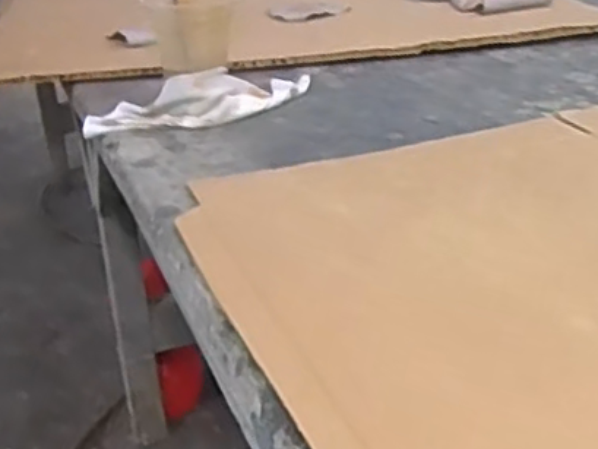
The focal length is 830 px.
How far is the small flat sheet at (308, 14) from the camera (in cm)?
140.2
